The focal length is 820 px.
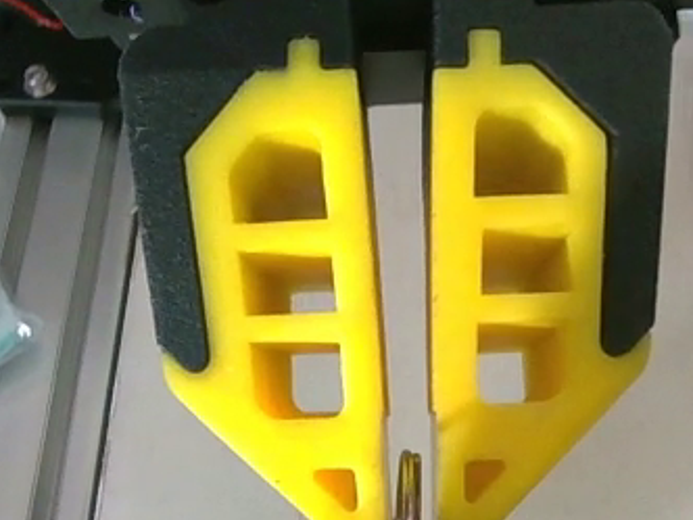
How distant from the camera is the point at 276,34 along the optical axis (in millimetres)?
95

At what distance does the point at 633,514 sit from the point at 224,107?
248 millimetres

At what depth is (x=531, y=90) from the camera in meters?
0.092

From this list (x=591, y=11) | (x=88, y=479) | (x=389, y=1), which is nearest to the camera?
(x=591, y=11)

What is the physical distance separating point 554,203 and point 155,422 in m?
0.234

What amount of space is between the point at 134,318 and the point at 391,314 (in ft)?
0.323

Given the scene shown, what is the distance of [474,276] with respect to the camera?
0.095 m

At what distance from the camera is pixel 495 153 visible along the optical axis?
0.100m

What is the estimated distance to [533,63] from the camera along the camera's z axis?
9.2 centimetres

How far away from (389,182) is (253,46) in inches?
10.10

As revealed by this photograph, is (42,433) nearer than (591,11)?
No

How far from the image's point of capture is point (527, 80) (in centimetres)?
9.2

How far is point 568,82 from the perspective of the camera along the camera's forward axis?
0.301ft

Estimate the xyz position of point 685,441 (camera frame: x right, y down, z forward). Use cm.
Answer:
(12.7, 6.8, 29.8)

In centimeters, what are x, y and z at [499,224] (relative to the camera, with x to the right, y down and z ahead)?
(1.8, -0.4, 9.4)

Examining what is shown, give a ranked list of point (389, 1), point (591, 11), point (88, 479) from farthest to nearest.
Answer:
point (88, 479), point (389, 1), point (591, 11)

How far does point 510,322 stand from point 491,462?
1.8cm

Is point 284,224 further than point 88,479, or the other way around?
point 88,479

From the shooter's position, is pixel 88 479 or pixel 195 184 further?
pixel 88 479

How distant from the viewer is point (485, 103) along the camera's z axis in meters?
0.092

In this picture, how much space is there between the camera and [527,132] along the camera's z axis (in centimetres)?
9.6

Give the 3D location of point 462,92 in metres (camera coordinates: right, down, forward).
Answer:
(0.013, -0.019, 0.092)
